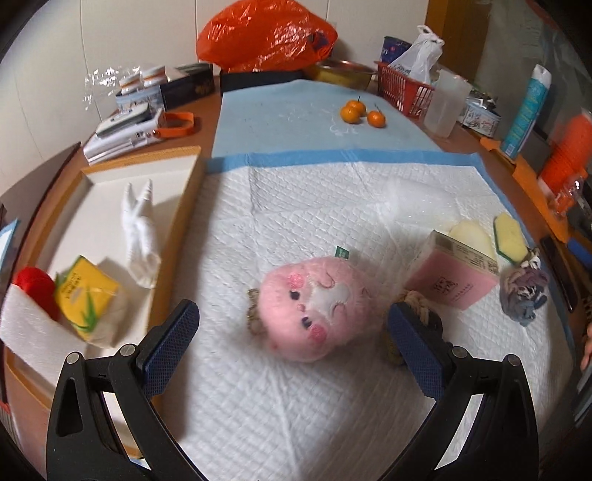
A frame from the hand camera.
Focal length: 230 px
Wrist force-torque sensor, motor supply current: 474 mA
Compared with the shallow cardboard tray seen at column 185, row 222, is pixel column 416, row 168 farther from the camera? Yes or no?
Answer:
yes
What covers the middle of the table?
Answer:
A white quilted pad with a blue border covers it.
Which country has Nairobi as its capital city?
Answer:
Kenya
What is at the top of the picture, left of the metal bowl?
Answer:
It is a bright orange-red plastic bag.
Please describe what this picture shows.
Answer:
A two-fingered gripper reaches over a cluttered table with a pink plush toy, a pink box, a tray of items and other household things on it.
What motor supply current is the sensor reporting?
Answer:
474 mA
